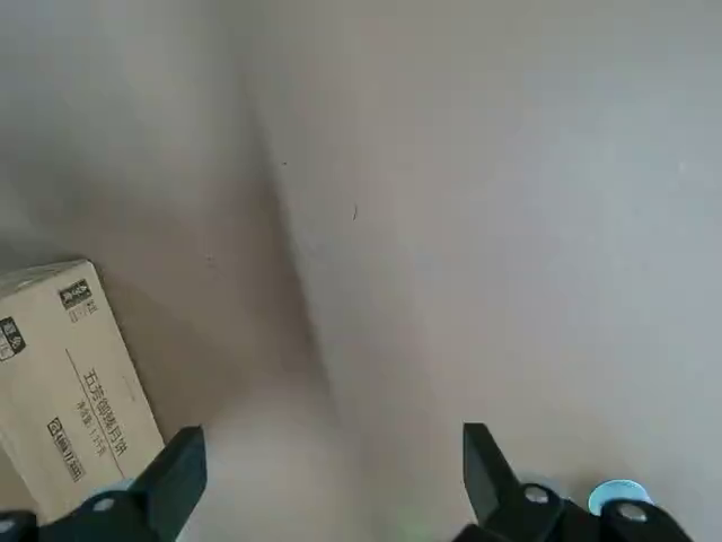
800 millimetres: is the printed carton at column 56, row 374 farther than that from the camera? No.
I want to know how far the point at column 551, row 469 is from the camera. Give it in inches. Around 24.5 inches.
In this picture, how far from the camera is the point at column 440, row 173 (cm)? Its depth is about 49.4 centimetres.
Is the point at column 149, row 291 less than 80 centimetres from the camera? Yes.
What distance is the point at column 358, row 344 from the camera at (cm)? It's about 57.2 centimetres away.
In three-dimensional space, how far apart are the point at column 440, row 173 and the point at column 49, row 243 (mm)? Looks like 495 millimetres.
